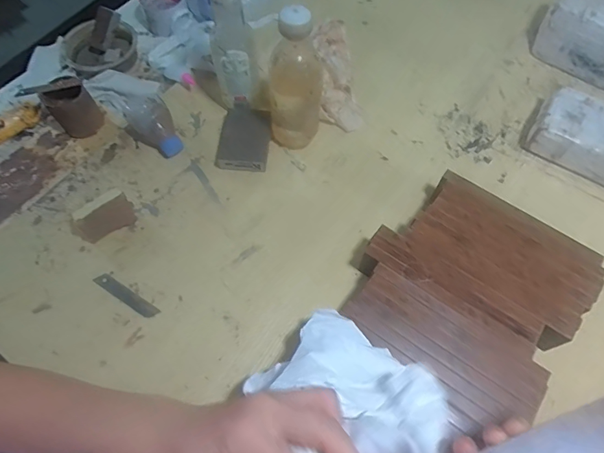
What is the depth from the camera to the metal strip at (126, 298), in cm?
55.5
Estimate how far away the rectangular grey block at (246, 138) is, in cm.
65.9
